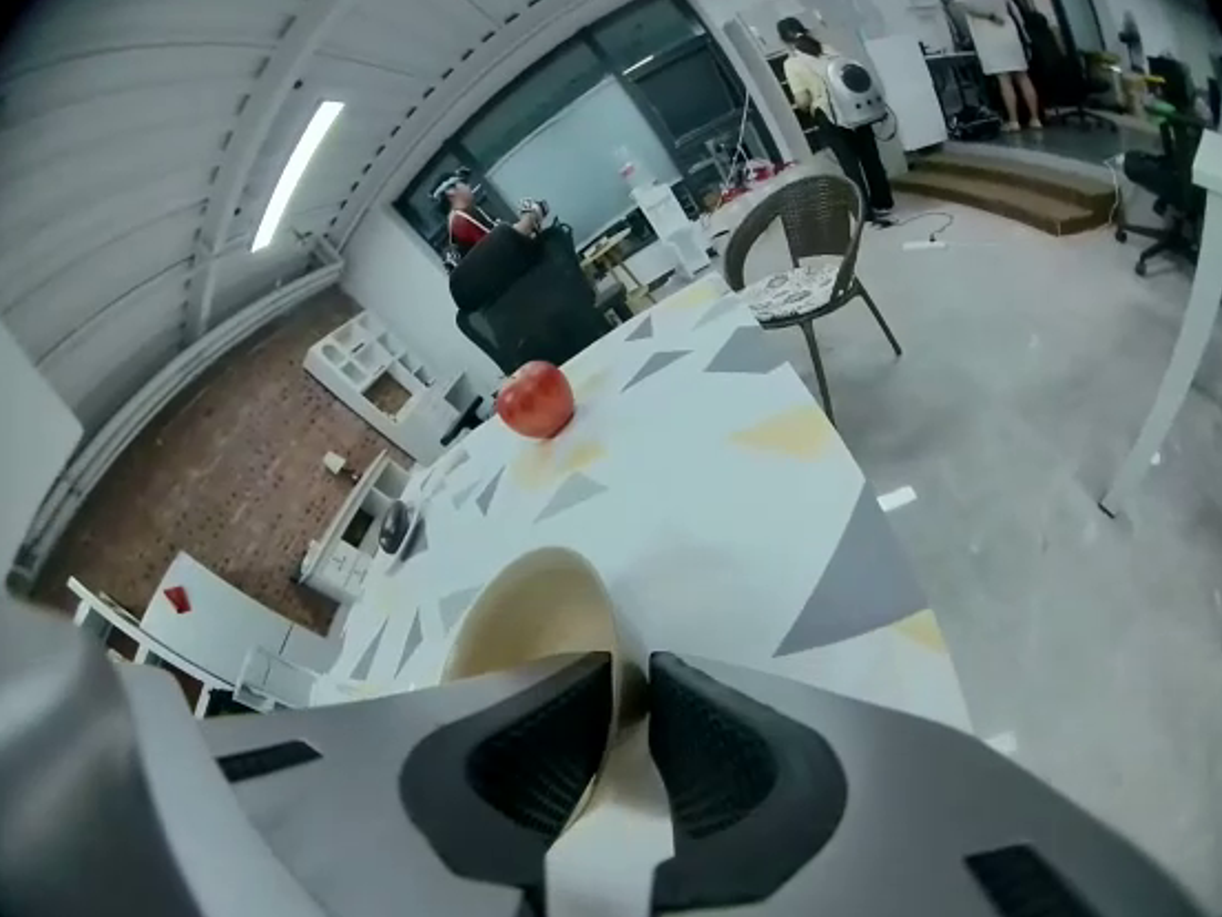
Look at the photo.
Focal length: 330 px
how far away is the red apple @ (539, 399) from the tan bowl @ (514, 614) 220 millimetres
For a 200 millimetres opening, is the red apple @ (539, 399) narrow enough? yes
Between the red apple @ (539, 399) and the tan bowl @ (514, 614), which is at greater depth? the red apple
